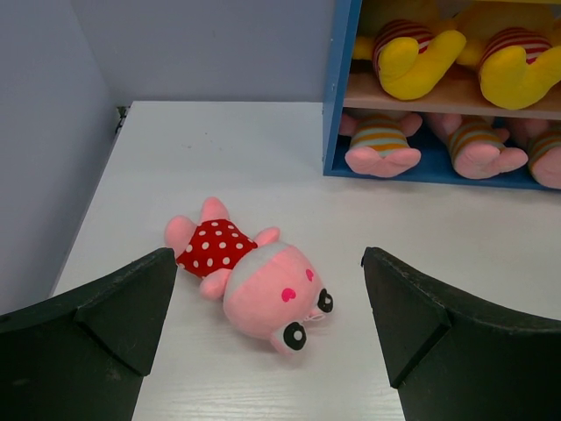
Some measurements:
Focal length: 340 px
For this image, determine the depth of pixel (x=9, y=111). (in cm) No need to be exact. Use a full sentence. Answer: Pixel (x=9, y=111) sits 40 centimetres from the camera.
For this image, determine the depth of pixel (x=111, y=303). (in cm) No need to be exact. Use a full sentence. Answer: Pixel (x=111, y=303) sits 9 centimetres from the camera.
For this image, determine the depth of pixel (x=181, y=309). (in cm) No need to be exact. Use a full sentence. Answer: Pixel (x=181, y=309) sits 41 centimetres from the camera.
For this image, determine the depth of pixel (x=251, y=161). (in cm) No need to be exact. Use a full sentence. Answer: Pixel (x=251, y=161) sits 56 centimetres from the camera.
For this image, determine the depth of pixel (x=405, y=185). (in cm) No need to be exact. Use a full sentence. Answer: Pixel (x=405, y=185) sits 54 centimetres from the camera.
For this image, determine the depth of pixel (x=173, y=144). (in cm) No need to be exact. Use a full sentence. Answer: Pixel (x=173, y=144) sits 58 centimetres from the camera.
